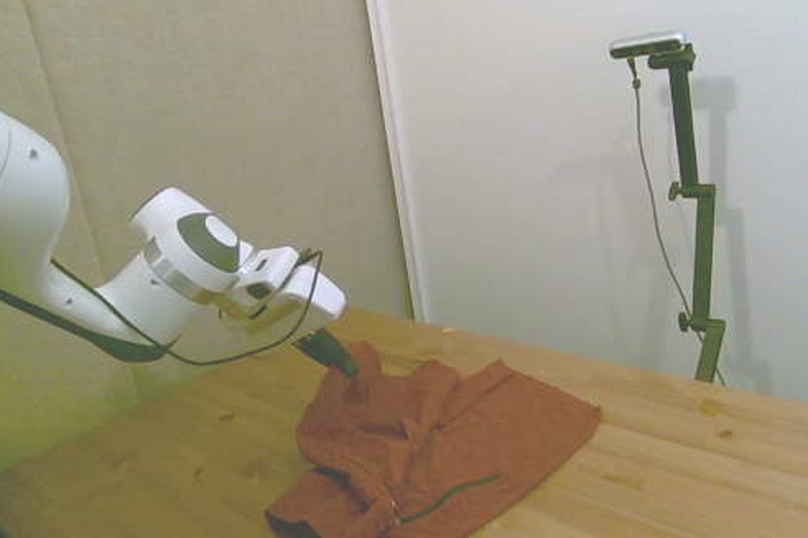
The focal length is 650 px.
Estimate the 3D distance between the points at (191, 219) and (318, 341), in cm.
24.5
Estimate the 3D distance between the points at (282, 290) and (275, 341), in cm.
12.9
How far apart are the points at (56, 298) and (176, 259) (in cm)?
11.8
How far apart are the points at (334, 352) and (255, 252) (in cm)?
17.4
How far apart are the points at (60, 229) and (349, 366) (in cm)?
43.8
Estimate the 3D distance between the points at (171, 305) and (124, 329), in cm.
5.4
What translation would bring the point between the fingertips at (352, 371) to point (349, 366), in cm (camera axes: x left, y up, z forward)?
0.3, 1.0, -1.3
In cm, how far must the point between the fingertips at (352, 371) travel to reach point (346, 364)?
2.2
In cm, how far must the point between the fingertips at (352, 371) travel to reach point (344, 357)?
2.8
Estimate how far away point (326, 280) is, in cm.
82.0
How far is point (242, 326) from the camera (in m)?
0.896
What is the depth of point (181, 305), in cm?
71.1
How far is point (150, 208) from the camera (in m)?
0.764
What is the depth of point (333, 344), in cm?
88.9
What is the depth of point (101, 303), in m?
0.688
